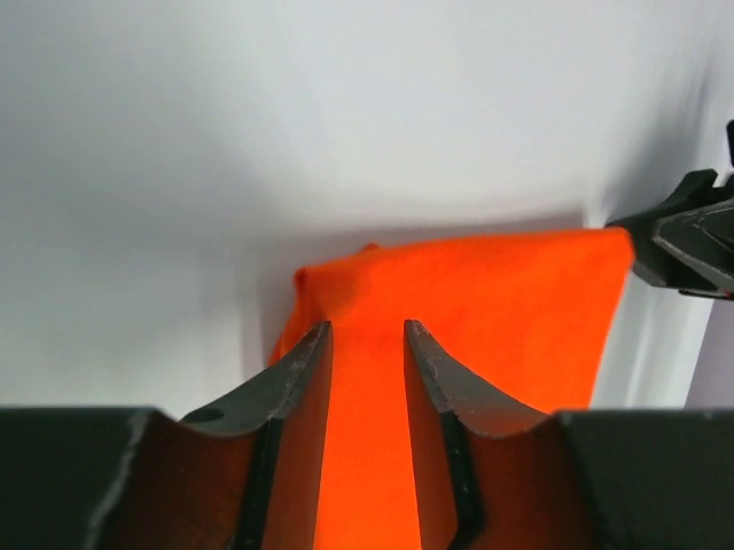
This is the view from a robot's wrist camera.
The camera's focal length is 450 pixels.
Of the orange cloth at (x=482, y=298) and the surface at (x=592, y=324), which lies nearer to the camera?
The orange cloth at (x=482, y=298)
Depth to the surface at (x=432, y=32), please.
Around 17.6 cm
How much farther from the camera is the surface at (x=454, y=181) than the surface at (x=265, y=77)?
Around 6.8 cm
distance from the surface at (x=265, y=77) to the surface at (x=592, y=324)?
Around 25.3 cm
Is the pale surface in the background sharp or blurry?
Soft and blurry
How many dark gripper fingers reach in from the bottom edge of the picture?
Two
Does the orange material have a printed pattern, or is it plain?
Plain orange
